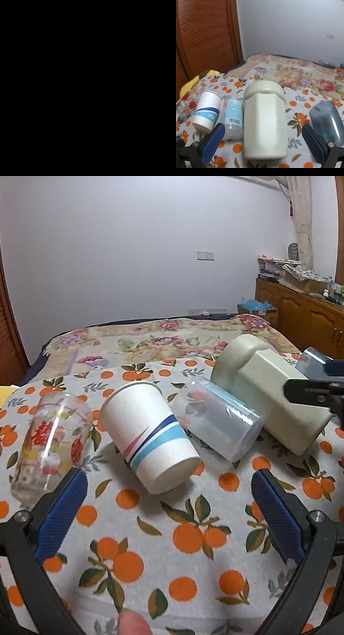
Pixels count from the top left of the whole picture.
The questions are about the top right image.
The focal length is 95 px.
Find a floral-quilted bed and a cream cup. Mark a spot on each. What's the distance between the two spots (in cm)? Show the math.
Floral-quilted bed: at (297, 70), depth ≈ 94.2 cm
Cream cup: at (265, 124), depth ≈ 13.1 cm
Gap across the image ≈ 47.9 cm
Depth gap = 94.2 − 13.1 = 81.1 cm
Straight-line distance = √(gap across the image² + depth gap²) = √(47.9² + 81.1²) = 94.2 cm
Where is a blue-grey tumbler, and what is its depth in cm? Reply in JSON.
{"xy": [328, 121], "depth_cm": 14.0}
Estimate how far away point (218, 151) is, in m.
0.16
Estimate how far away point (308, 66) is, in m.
1.01
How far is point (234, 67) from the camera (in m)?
1.02
